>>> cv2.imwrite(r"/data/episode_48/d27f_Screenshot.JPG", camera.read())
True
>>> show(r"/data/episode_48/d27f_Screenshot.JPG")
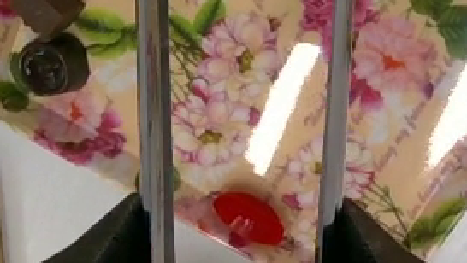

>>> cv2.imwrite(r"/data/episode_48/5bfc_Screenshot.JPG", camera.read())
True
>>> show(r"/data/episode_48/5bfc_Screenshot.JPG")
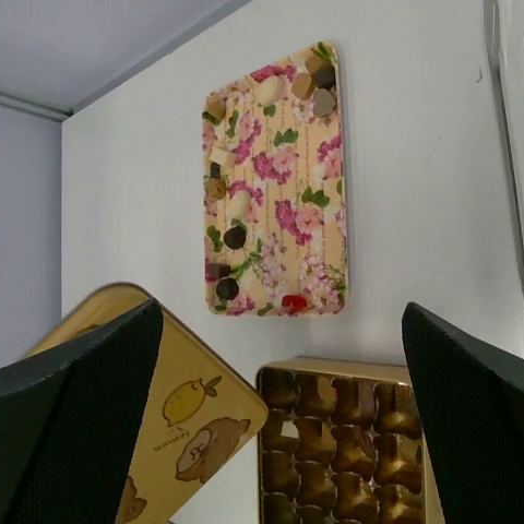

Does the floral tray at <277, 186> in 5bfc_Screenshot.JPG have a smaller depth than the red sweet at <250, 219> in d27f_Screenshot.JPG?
No.
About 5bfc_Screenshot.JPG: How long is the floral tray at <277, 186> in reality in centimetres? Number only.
30.0
